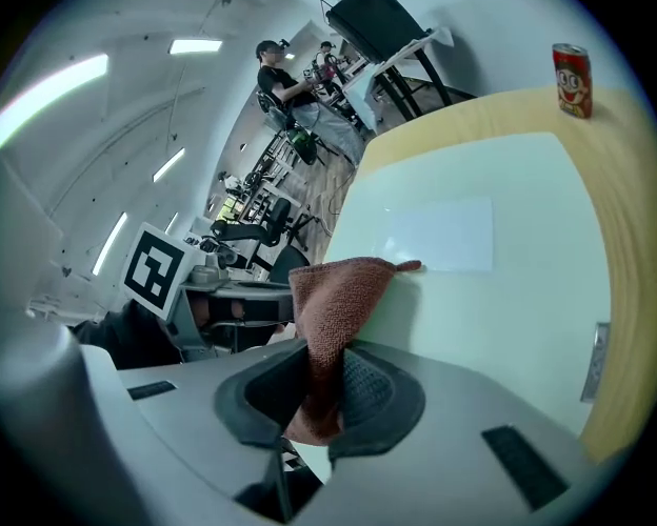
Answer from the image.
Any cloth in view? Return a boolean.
true
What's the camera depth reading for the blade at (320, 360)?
I can't see the blade here.
